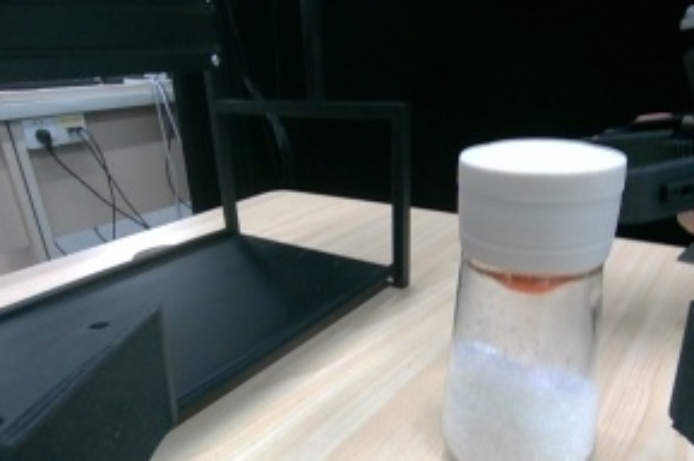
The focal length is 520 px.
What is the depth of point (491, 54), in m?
1.031
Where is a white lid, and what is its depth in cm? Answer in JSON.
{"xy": [539, 186], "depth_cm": 15.1}
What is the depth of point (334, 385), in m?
0.276
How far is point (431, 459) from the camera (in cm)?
22.2
